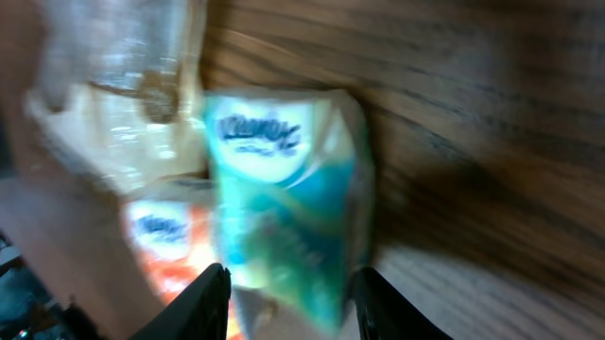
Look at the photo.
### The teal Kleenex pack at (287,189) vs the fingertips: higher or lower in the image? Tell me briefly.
In the image, the teal Kleenex pack at (287,189) appears higher than the fingertips.

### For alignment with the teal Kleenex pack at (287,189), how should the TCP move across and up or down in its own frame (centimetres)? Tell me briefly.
Move the gripper 0.3 centimeters left and 2.9 centimeters up.

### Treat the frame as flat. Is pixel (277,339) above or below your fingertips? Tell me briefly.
Pixel (277,339) appears below the fingertips in the frame.

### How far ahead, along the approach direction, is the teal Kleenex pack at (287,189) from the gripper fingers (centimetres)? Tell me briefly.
0.5 centimeters ahead.

